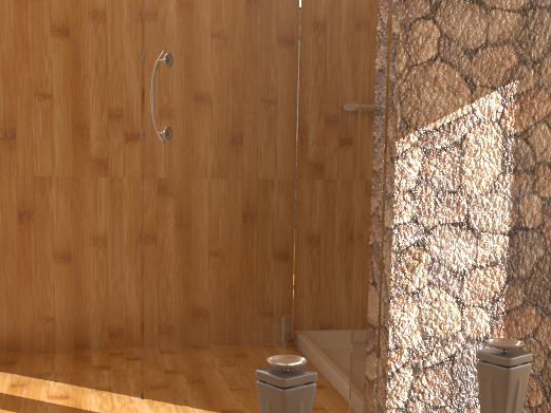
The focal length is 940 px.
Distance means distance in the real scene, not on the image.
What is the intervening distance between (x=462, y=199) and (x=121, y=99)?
5.04 feet

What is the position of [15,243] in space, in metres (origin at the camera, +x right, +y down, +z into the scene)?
(-0.96, 0.14, 3.50)

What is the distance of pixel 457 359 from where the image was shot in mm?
2543

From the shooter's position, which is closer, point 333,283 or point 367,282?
point 367,282

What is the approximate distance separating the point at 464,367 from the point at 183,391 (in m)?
0.97

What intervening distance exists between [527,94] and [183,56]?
1065mm

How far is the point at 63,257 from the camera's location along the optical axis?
3.54 meters

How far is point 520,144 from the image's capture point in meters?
2.52

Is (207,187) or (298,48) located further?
(298,48)

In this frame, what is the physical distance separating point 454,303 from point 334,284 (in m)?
1.26

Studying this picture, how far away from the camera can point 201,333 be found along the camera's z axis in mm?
3126

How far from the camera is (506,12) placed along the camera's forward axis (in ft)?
8.13

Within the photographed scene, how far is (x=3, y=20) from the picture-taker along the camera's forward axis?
3.43 meters

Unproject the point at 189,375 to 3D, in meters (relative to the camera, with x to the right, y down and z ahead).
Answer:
(-0.28, 0.56, 3.08)

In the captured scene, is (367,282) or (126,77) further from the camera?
(126,77)

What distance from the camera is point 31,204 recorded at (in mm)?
3502

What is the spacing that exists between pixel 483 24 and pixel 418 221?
1.78ft

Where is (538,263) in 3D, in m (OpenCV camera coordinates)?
(0.73, 0.16, 2.56)

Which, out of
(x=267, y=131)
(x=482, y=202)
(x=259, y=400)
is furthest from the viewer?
(x=267, y=131)

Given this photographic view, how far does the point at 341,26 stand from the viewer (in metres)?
3.67

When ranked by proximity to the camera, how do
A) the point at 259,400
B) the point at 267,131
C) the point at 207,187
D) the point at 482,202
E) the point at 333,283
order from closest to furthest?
the point at 259,400, the point at 482,202, the point at 207,187, the point at 267,131, the point at 333,283

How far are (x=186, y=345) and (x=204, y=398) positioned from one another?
0.63 ft

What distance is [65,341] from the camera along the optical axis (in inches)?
141
